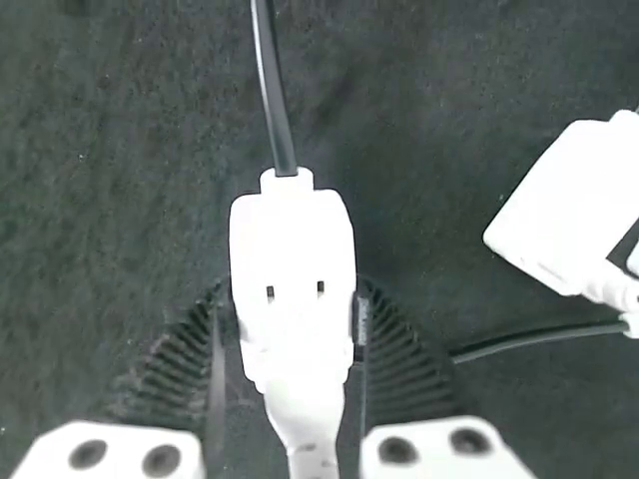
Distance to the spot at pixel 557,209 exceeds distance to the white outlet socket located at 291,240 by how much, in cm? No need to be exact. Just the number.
3
